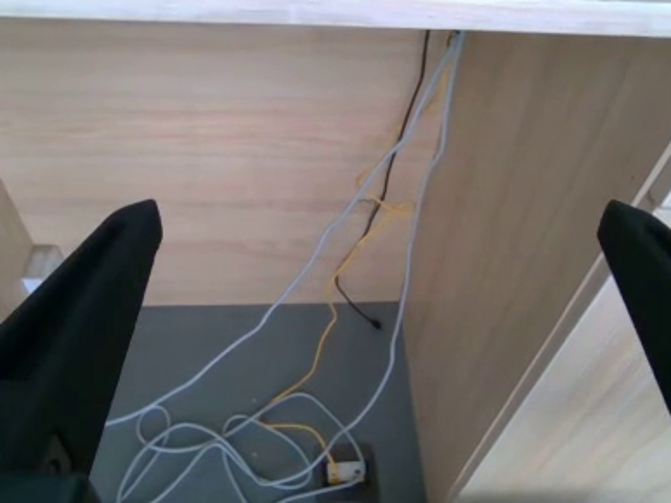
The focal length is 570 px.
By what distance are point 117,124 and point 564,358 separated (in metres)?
0.752

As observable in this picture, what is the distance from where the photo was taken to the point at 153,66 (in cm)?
86.4

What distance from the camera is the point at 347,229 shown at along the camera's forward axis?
1141 millimetres

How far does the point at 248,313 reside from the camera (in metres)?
1.299

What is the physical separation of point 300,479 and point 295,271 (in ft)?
1.337

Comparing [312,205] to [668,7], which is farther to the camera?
[312,205]

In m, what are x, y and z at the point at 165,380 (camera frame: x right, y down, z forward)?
(-0.346, 0.264, 1.203)

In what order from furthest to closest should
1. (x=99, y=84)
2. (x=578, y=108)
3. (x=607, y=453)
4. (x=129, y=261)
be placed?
(x=99, y=84), (x=607, y=453), (x=578, y=108), (x=129, y=261)

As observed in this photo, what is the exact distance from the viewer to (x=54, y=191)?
104.3cm

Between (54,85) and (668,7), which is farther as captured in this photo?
(54,85)

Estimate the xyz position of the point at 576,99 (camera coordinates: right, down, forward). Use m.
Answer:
(0.219, -0.138, 0.521)

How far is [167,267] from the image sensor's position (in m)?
1.218

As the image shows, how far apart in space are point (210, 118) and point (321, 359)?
22.24 inches

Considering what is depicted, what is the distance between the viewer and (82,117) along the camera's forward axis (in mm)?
925

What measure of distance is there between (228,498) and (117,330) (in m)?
1.080

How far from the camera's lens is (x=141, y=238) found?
0.384 ft

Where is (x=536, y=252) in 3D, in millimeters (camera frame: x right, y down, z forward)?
(209, 1, 601)

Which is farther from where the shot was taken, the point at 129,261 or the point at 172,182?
the point at 172,182

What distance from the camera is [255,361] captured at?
1235 mm

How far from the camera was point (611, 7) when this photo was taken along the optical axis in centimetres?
26.7

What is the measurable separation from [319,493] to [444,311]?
0.430 metres

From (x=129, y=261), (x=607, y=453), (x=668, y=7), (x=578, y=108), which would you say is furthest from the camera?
(x=607, y=453)

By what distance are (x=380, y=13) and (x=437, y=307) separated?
2.543 feet
